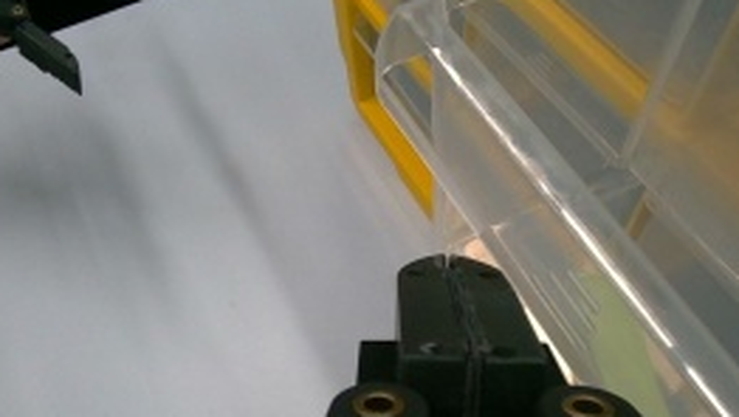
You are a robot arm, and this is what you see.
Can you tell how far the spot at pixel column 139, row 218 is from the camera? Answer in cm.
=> 46.1
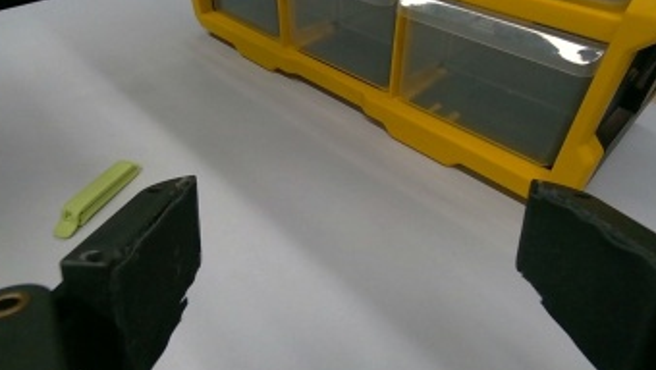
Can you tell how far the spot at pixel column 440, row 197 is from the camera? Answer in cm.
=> 26.7
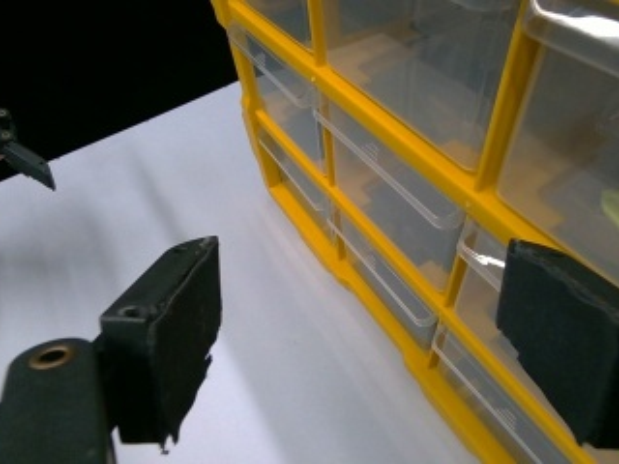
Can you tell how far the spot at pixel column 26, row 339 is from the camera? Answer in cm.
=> 40.4
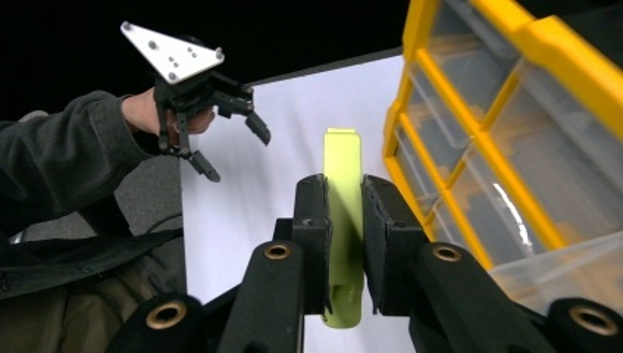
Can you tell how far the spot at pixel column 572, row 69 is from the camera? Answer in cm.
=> 17.5
